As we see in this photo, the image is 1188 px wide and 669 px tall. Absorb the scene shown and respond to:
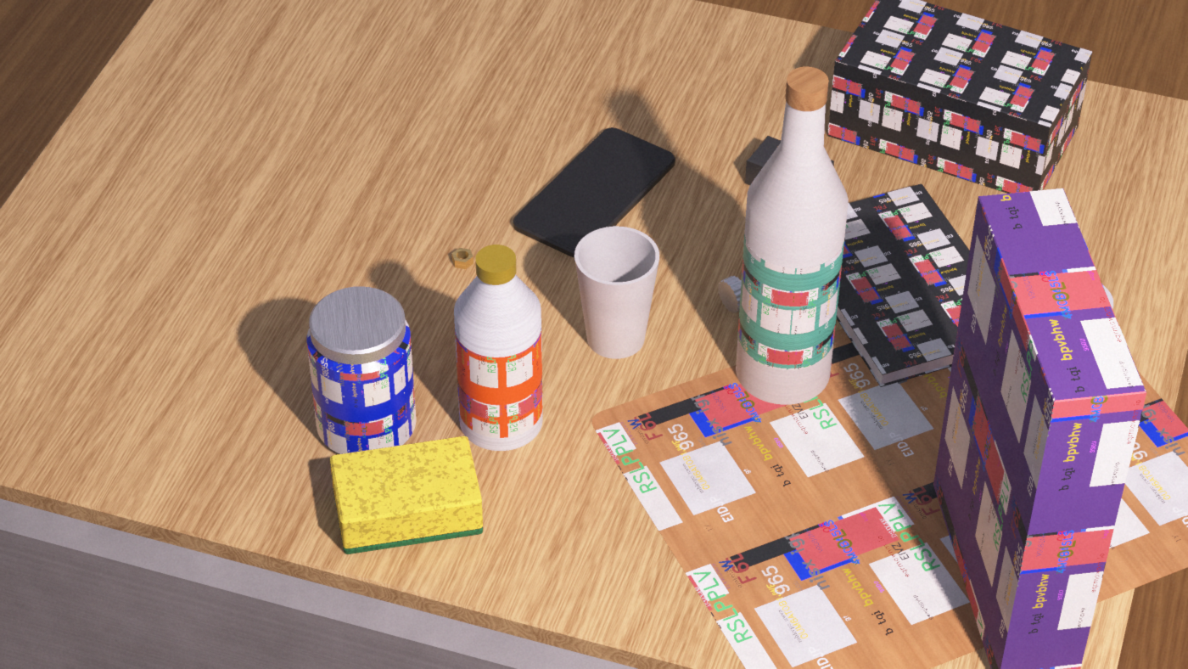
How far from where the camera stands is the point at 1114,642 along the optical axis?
1792 millimetres

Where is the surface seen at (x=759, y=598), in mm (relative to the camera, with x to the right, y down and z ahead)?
(122, 195, 1819)

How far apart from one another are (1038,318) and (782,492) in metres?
0.351

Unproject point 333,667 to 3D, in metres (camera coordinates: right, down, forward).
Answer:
(-0.142, 0.182, 1.349)

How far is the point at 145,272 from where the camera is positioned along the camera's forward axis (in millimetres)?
2059

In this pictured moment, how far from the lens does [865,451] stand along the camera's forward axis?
1922mm

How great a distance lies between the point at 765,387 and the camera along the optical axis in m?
1.947

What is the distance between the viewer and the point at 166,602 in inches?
53.41

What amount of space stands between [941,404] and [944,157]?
10.94 inches

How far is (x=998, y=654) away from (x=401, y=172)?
27.89 inches

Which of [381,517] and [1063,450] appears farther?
[381,517]

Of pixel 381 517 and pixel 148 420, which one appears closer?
pixel 381 517

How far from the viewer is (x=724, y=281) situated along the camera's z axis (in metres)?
2.016

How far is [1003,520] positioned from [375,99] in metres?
0.783

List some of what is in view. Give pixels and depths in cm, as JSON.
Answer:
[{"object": "cup", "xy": [616, 288], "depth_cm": 192.1}, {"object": "phone", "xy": [594, 190], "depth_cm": 212.1}]

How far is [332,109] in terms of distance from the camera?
2207 mm

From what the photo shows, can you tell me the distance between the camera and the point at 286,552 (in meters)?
1.848

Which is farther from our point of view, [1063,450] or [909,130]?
[909,130]
